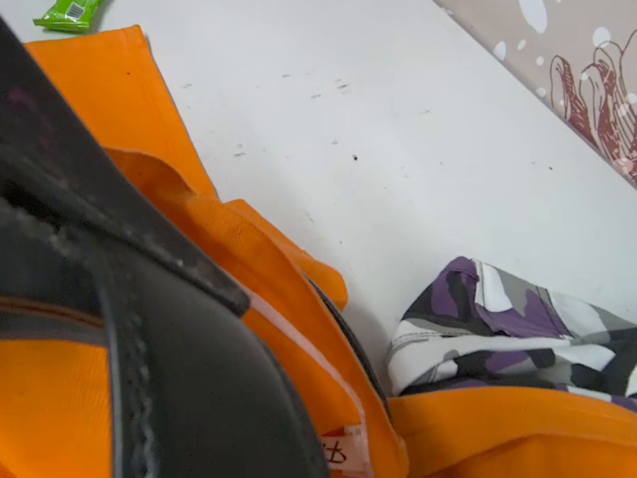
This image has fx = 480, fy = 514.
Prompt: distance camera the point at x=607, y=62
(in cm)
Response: That's 57.1cm.

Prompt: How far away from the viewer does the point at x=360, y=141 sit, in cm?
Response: That's 48.1cm.

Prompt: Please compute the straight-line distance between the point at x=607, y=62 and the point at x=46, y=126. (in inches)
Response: Around 24.8in, point to point.

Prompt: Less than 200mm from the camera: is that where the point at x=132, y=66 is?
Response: No

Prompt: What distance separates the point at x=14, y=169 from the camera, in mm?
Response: 67mm or so.

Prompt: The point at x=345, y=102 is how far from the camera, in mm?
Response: About 511mm.

